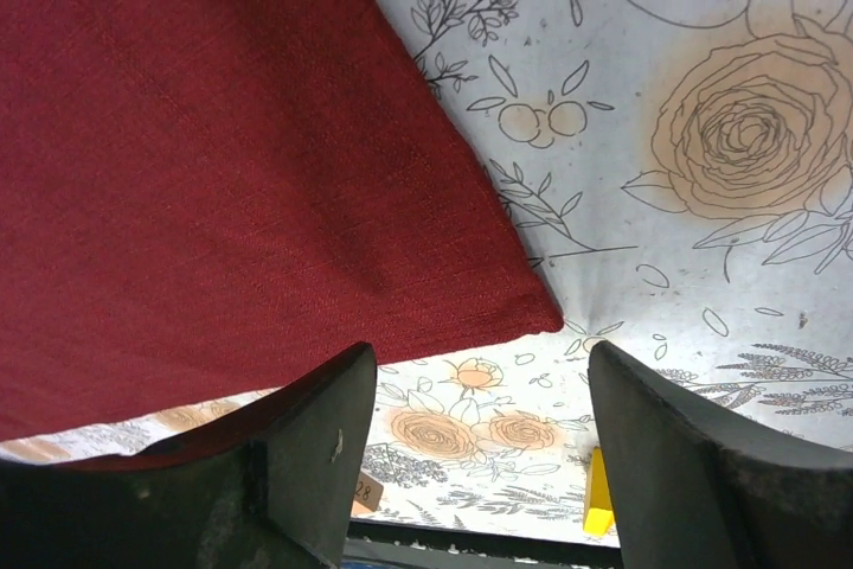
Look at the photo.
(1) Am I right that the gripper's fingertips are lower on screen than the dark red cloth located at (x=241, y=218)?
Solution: yes
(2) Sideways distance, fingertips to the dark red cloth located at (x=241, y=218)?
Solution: 7.2cm to the left
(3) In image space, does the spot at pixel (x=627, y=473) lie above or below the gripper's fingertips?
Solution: below
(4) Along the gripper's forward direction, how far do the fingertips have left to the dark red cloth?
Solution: about 3.2cm
